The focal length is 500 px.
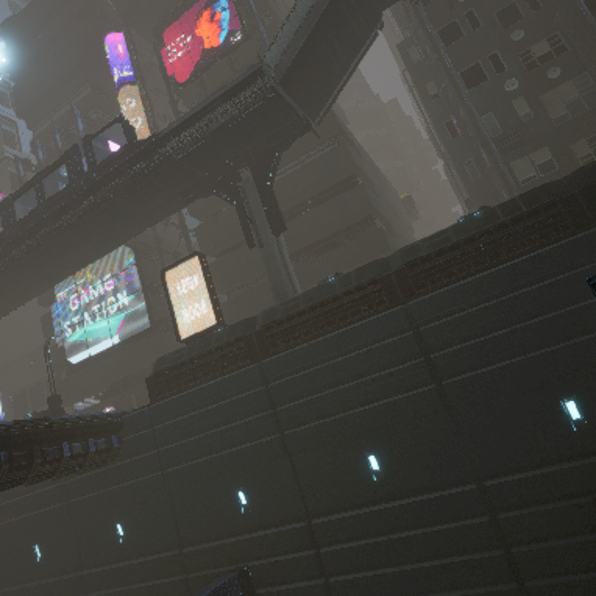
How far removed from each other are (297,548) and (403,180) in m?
67.8

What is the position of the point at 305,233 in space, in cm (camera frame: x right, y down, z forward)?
(28, -406, 3147)

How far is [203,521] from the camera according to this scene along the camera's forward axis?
1997cm

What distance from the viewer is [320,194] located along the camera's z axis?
32865 mm

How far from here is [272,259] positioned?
2335 centimetres

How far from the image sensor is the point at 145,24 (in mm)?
42776

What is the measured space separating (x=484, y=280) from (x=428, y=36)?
61.2 ft

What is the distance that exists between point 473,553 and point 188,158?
66.4 ft

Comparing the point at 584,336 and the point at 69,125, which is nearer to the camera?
the point at 584,336

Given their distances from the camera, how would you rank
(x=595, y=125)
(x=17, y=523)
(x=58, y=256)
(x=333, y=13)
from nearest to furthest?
1. (x=333, y=13)
2. (x=17, y=523)
3. (x=595, y=125)
4. (x=58, y=256)

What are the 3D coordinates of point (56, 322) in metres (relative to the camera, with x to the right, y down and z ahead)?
(-20.15, 2.01, 39.46)

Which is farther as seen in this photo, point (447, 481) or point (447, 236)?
point (447, 236)

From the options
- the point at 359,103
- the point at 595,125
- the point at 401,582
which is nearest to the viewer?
the point at 401,582

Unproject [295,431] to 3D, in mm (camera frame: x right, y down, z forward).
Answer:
(-181, 4937, 18652)

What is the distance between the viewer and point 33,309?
156ft

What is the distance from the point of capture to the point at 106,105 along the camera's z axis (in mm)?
43864

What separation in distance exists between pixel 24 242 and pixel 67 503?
14.9 meters

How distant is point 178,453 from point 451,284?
500 inches

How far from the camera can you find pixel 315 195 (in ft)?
108

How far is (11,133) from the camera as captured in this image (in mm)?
55832

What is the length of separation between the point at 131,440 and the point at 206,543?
5.46 m

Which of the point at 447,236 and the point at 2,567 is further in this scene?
the point at 2,567

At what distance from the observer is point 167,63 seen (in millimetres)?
35869
